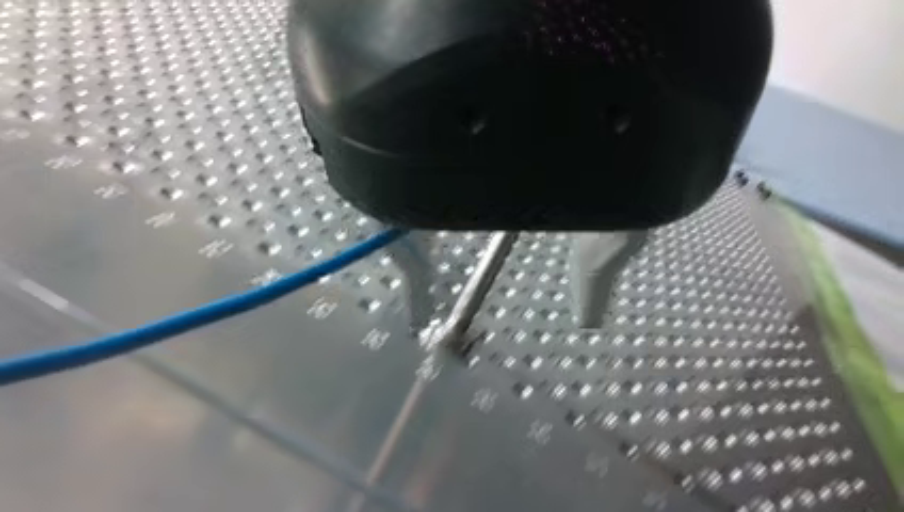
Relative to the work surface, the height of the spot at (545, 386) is 0.000 m.
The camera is 0.120 m above the work surface.
